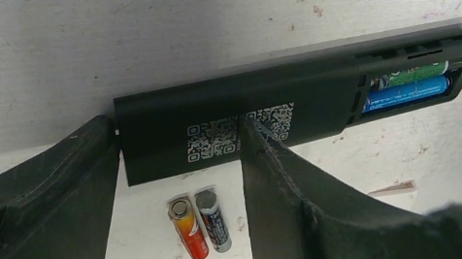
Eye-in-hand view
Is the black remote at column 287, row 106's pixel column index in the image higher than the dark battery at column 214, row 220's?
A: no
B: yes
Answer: B: yes
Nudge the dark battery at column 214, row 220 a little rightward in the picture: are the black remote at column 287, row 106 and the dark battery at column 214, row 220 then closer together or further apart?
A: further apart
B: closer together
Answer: B: closer together
